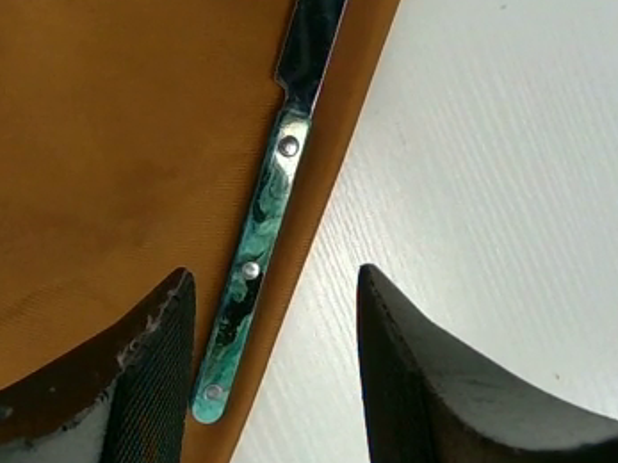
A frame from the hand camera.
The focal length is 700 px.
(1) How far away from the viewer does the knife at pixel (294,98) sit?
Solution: 9.8 inches
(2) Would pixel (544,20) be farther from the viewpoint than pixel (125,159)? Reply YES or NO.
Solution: YES
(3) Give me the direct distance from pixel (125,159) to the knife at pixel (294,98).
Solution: 2.5 inches
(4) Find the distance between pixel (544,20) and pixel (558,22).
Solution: 0.3 inches
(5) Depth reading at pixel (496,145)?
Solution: 11.0 inches
